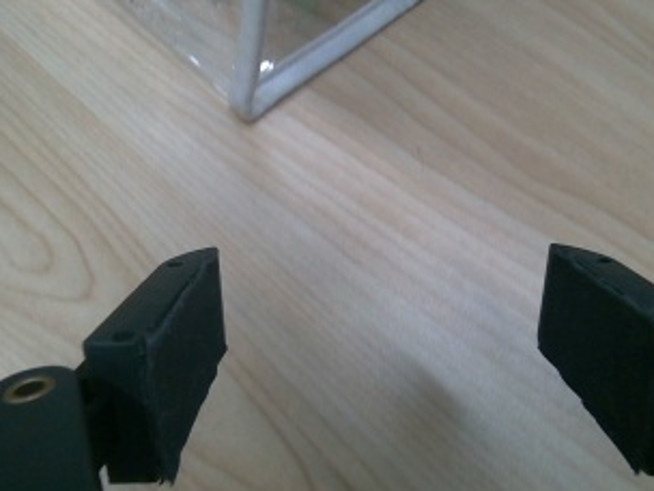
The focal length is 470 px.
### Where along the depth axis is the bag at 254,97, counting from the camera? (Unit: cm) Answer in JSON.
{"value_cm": 15.6}

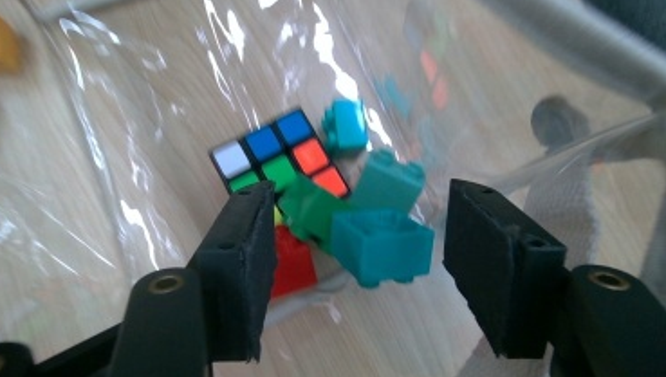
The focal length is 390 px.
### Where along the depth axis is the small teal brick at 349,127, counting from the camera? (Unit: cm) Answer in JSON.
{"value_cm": 23.9}

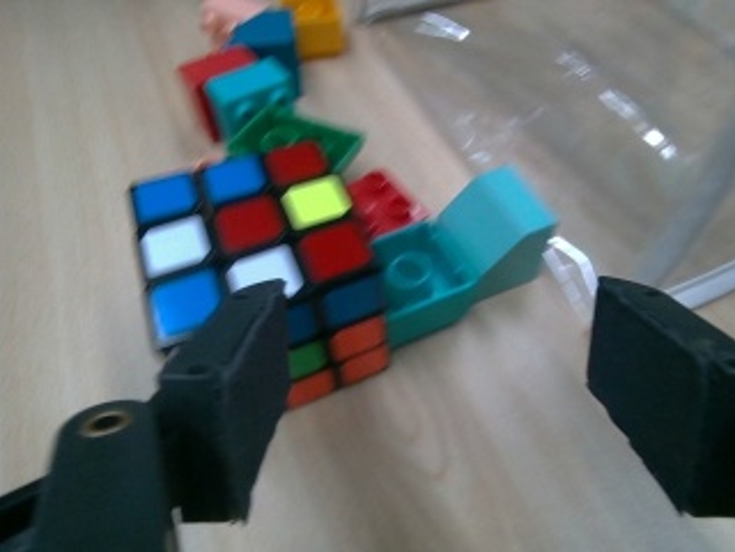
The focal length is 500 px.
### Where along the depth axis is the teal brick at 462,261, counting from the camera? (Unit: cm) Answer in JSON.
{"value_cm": 17.8}

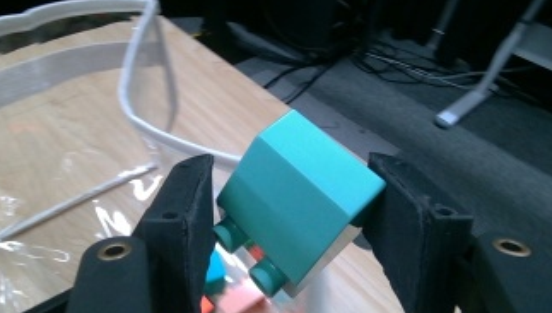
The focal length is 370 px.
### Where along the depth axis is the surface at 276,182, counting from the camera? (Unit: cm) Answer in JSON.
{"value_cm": 8.8}

